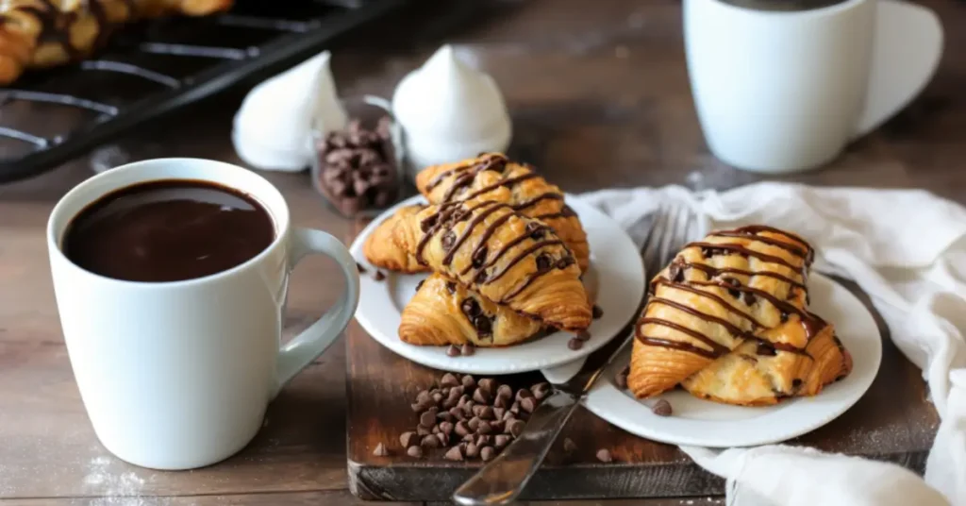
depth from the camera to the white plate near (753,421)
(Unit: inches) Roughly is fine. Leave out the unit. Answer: 24
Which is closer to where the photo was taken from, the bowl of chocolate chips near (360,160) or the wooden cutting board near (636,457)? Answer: wooden cutting board
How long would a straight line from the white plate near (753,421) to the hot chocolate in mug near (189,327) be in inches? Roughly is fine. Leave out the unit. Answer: 9
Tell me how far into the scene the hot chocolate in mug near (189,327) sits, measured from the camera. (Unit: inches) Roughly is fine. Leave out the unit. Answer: 22
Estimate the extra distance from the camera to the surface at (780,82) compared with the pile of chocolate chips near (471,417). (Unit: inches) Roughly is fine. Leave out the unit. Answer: 6
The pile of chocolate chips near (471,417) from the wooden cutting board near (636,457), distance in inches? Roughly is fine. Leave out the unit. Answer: 3
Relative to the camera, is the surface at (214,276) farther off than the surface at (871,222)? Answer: No
